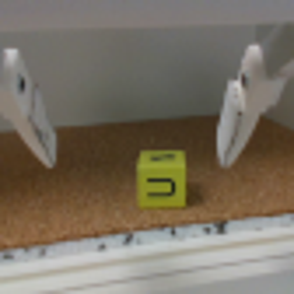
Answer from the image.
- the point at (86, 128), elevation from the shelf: 0.0 inches
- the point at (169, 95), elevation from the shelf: 1.2 inches
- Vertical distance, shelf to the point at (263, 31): 4.6 inches
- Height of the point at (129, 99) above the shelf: 1.1 inches
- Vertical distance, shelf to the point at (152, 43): 4.2 inches
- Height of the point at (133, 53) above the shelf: 3.7 inches
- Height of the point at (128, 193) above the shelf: 0.0 inches
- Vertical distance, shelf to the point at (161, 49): 3.8 inches
